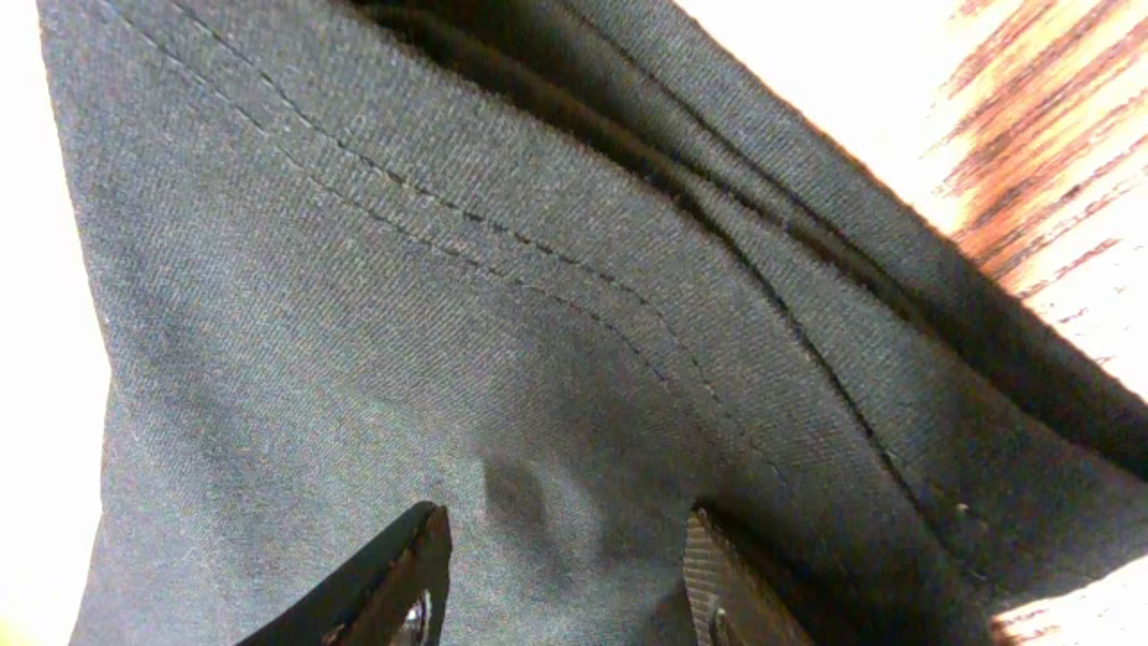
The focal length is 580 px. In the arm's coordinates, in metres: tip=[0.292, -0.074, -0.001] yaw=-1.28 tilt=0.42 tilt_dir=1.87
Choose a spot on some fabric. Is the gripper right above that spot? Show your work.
Fabric: pixel (539, 270)
Where the gripper would land: (581, 512)
Gap right in the picture: about -0.003 m
Gap up in the picture: about 0.046 m
Picture right, in the arm's axes = (cos(yaw), sin(yaw)) = (cos(-1.28), sin(-1.28)) = (0.287, -0.958)
Picture up, in the arm's axes = (-sin(yaw), cos(yaw)) = (0.958, 0.287)
Move = gap right * picture right + gap up * picture up = -0.003 * (0.287, -0.958) + 0.046 * (0.958, 0.287) = (0.043, 0.016) m
Goal = tip + move = (0.292, -0.074) + (0.043, 0.016) = (0.335, -0.058) m
Distance to move = sqrt(0.043^2 + 0.016^2) = 0.046 m
Lined up (within 0.02 m)? 0.046 >= 0.02, so no
